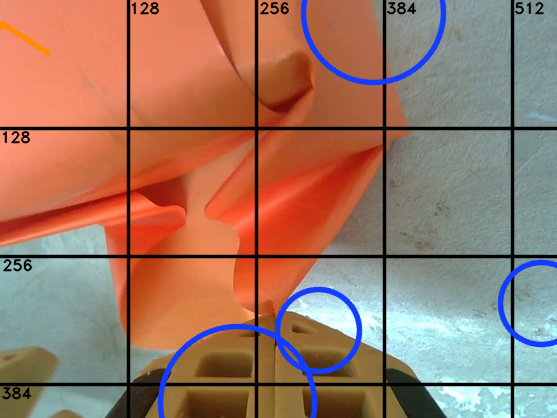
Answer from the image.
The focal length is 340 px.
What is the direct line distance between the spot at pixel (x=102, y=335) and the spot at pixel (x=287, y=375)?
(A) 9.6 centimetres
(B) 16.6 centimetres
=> B
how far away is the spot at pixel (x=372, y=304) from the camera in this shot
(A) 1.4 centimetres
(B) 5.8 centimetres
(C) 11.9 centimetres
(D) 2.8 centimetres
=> C
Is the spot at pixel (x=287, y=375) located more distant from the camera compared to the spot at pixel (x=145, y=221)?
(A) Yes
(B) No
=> B
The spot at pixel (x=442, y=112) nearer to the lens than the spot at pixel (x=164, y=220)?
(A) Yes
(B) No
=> A
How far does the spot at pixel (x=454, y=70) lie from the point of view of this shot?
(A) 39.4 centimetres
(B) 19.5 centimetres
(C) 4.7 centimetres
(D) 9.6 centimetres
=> D
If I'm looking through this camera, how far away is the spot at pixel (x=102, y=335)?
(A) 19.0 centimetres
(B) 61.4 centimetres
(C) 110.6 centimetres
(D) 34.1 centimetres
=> A
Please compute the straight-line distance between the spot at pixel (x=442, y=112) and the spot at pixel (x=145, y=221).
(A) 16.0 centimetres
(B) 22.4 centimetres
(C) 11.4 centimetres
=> C
